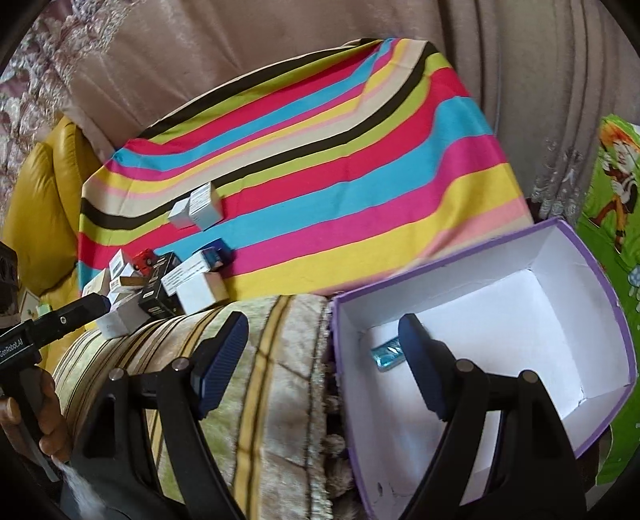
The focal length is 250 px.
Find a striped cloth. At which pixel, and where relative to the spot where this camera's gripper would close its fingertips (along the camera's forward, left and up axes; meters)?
(320, 159), offset (0.253, 0.007, 0.182)

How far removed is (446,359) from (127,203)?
71.6cm

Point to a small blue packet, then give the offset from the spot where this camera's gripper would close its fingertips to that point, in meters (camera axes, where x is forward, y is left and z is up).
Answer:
(386, 353), offset (0.124, -0.069, -0.081)

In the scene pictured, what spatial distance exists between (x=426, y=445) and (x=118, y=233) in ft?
2.337

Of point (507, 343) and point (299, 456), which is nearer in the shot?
point (299, 456)

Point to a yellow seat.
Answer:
(36, 192)

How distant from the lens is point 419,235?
23.9cm

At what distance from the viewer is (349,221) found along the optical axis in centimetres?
28.2

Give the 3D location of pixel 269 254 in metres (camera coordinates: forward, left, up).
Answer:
(0.285, 0.063, -0.006)

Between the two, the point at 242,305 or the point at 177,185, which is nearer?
the point at 242,305

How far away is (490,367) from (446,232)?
18.3 centimetres

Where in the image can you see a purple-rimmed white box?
[565, 280]

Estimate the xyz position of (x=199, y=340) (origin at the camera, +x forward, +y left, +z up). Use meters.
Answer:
(0.169, 0.099, -0.073)

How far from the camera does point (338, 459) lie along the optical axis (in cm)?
12.8

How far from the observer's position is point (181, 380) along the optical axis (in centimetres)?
6.1

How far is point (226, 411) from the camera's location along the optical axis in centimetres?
11.7

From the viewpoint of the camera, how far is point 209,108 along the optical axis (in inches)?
22.52

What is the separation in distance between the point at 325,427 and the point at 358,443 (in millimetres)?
44

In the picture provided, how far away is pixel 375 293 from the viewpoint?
229 millimetres

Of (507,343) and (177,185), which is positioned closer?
(507,343)

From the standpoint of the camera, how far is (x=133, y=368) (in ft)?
0.484
